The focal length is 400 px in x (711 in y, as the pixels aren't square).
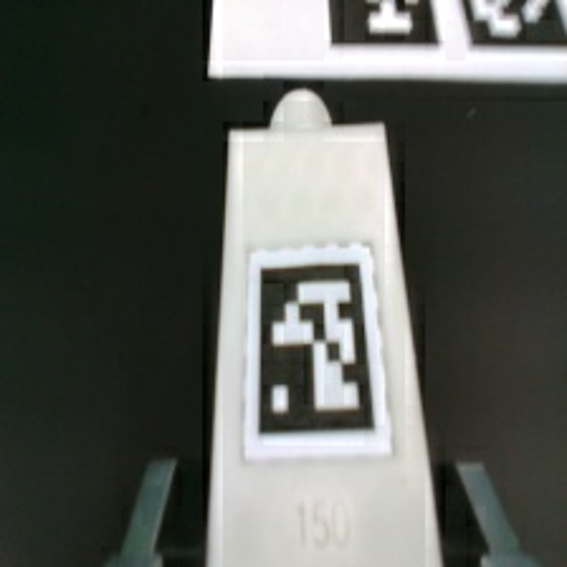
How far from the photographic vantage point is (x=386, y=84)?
162mm

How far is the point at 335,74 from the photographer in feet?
0.538

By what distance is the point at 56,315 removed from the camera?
0.416 ft

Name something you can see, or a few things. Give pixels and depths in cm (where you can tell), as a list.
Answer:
- marker board (279, 31): 17.2 cm
- white blocky stool leg (315, 279)

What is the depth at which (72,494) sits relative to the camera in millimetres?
110

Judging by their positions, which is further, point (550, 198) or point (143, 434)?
point (550, 198)

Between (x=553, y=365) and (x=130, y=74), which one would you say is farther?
(x=130, y=74)

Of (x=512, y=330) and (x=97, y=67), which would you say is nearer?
(x=512, y=330)

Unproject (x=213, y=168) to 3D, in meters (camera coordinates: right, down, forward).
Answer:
(-0.027, -0.023, 0.147)

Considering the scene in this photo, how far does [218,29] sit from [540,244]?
13.3 centimetres

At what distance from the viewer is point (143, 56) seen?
0.165 metres

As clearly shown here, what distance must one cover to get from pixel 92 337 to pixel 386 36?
0.132 metres

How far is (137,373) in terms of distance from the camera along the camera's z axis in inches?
4.77

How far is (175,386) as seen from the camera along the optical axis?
0.394ft

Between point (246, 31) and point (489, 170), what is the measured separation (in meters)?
0.102

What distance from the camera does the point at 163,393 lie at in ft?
0.391

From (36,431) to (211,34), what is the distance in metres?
0.108

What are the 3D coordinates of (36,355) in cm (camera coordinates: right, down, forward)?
(-7.6, 1.3, 12.2)
